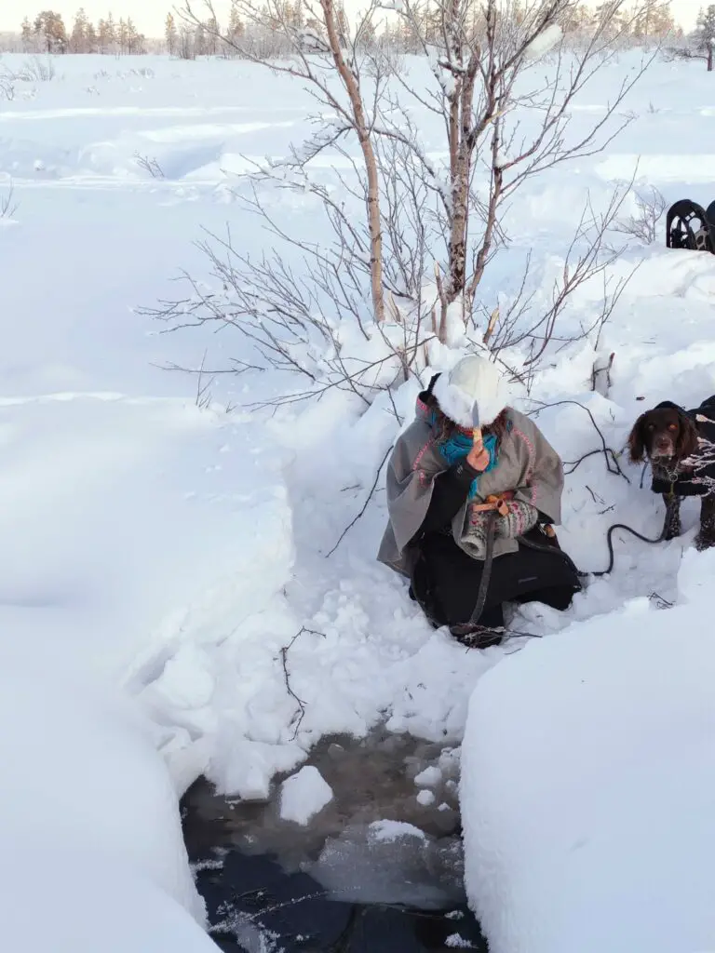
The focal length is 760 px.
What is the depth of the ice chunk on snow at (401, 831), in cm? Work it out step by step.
Edge pixels: (370, 831), (422, 830)
Physical span ≈ 16.9 cm
Span in the image = √((422 - 370)² + (831 - 830)²) = 52 px
Depth = focal length · physical span / span in the image = 760 · 16.9 / 52 = 247.0 cm
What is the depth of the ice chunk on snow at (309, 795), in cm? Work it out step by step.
Edge pixels: (280, 817), (323, 777)
Physical span ≈ 19.9 cm
Span in the image = √((323 - 280)² + (817 - 777)²) = 59 px
Depth = focal length · physical span / span in the image = 760 · 19.9 / 59 = 256.3 cm
